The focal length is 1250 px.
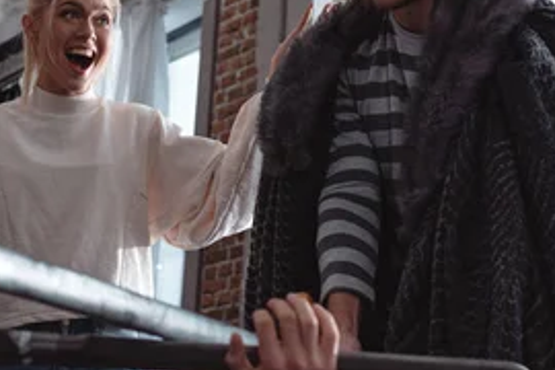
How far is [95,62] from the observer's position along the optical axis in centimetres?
226

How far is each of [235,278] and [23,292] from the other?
14.0 feet

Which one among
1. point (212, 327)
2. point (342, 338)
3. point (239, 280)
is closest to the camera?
point (212, 327)

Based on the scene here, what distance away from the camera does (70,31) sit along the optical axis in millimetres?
2229

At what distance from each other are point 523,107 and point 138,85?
4371mm

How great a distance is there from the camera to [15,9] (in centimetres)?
720

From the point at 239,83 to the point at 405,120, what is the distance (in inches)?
146

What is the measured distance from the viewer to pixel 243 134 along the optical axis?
7.04ft

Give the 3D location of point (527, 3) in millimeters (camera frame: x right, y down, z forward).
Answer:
(316, -231, 1630)

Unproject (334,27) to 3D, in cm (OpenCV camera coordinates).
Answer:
(8, -22, 177)

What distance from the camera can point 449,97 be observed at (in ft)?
5.19

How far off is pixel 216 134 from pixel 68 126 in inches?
122

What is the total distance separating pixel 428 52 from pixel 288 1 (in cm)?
343

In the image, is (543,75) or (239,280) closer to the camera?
(543,75)

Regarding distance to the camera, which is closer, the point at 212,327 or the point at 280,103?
the point at 212,327

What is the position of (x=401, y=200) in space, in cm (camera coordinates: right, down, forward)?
(16, 2, 160)

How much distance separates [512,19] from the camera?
63.5 inches

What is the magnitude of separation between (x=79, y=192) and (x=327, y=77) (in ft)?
1.99

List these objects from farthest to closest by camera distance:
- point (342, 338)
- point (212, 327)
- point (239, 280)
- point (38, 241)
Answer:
point (239, 280) > point (38, 241) > point (342, 338) > point (212, 327)

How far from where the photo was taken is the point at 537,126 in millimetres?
1521

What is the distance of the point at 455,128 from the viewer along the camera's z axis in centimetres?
157

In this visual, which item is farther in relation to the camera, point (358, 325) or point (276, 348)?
point (358, 325)

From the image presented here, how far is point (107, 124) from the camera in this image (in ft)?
7.39
